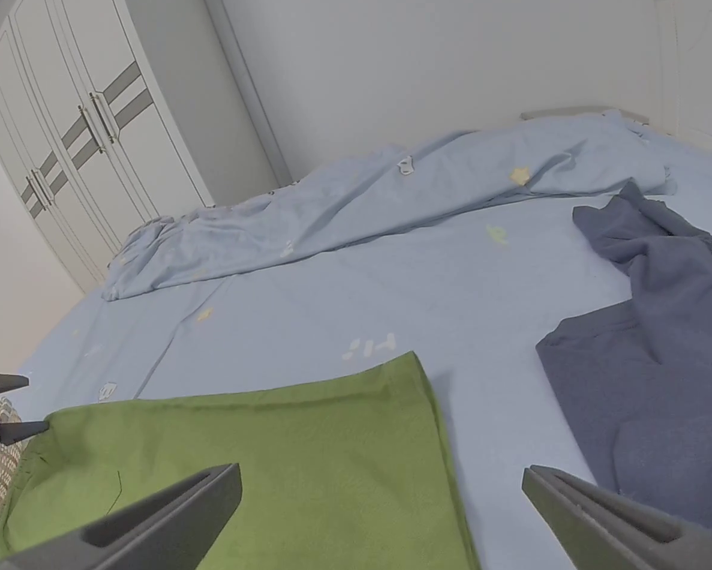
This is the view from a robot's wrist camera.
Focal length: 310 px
Operator: Estimate how far from the lens point (x=517, y=516) is.
A) 199 mm B) 129 mm
Robot: B)
Operator: Camera distance of point (x=387, y=341)?
A) 282 mm B) 155 mm
Robot: A)
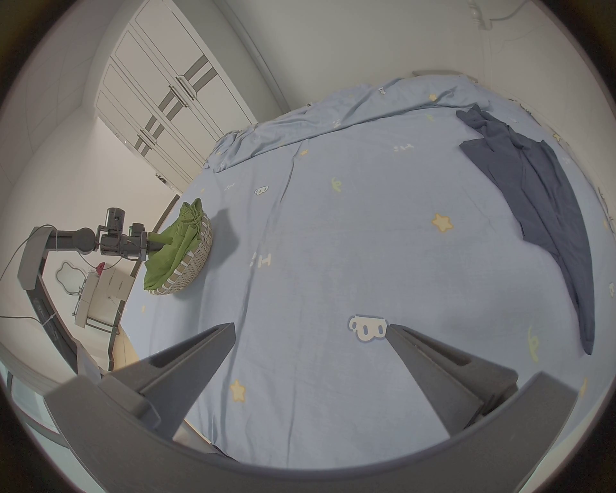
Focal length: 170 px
Operator: Estimate how far from the lens point (x=186, y=112) is.
A) 1438 mm B) 913 mm
Robot: B)
Operator: Camera distance of point (x=413, y=152)?
A) 469 mm B) 321 mm
Robot: B)
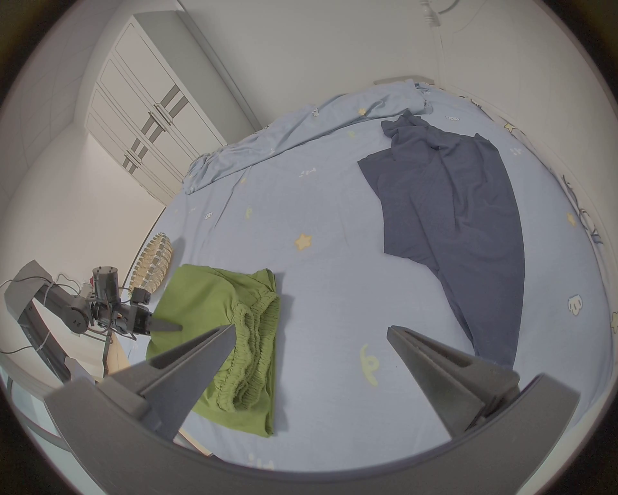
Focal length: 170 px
Operator: Estimate how far from the lens point (x=243, y=388) is.
A) 84 mm B) 171 mm C) 350 mm
Robot: B)
Operator: Camera distance of point (x=333, y=292)?
A) 245 mm B) 118 mm
Robot: A)
